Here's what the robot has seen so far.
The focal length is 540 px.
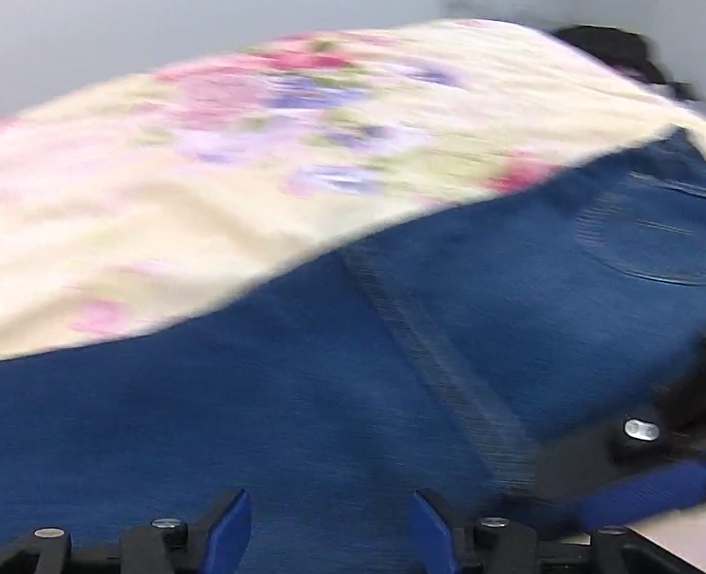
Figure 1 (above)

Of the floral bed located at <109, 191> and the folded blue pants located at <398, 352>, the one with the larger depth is the floral bed.
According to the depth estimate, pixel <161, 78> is 69.9 centimetres from the camera.
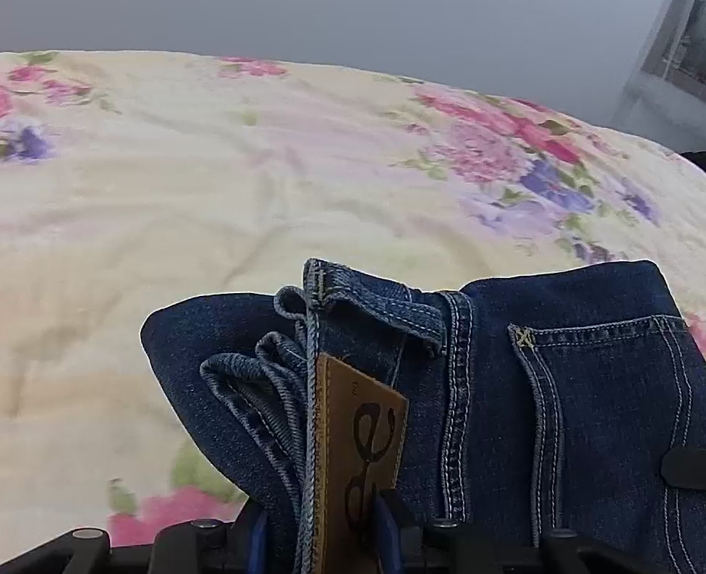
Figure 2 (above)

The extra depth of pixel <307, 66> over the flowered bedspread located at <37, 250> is 40.7 centimetres.
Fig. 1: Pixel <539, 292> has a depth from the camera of 32.0 centimetres.
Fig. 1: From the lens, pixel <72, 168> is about 49.1 centimetres away.
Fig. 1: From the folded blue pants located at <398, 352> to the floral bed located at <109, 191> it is 31.2 centimetres.
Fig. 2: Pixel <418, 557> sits 9.4 centimetres from the camera.
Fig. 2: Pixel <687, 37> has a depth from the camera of 188.9 centimetres.
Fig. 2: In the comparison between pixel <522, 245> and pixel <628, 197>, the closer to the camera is pixel <522, 245>.
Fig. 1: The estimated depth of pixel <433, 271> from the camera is 33.3 centimetres.
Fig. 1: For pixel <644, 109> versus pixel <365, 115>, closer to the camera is pixel <365, 115>.
